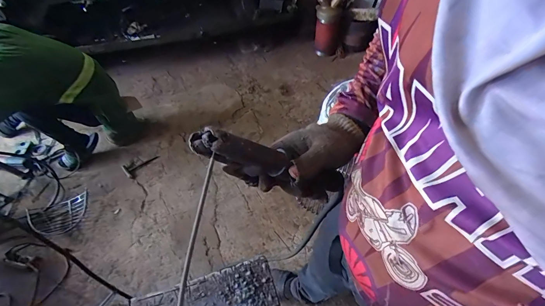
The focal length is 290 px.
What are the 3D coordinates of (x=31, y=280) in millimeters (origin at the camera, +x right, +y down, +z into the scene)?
(-962, 511, 1161)

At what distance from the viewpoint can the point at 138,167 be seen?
1524 millimetres

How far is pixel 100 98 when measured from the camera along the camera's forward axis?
1.37 m

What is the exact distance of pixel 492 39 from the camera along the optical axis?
0.16 m

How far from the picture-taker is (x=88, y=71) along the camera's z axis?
51.83 inches

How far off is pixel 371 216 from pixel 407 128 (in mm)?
91

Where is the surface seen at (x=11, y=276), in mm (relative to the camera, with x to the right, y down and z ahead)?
(-1037, 493, 1155)

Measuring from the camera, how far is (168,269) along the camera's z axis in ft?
3.91

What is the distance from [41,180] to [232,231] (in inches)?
40.74

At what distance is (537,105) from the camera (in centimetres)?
14.1

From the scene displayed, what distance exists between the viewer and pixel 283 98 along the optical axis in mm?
1909

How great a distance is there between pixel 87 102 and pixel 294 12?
149.6 centimetres

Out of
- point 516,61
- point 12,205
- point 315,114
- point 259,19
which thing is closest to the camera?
point 516,61

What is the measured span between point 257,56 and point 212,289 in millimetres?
2134

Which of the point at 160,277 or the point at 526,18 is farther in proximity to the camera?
the point at 160,277

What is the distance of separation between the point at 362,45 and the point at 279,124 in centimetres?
107.6

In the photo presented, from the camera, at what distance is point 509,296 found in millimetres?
200

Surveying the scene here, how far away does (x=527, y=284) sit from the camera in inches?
7.81

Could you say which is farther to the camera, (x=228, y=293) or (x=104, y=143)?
(x=104, y=143)

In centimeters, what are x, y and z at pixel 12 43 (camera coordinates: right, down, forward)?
(-98.3, -41.6, 109.8)

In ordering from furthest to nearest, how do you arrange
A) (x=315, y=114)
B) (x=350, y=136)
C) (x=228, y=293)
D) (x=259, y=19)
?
(x=259, y=19) → (x=315, y=114) → (x=350, y=136) → (x=228, y=293)

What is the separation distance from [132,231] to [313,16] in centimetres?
193.5

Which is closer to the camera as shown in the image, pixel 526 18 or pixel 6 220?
pixel 526 18
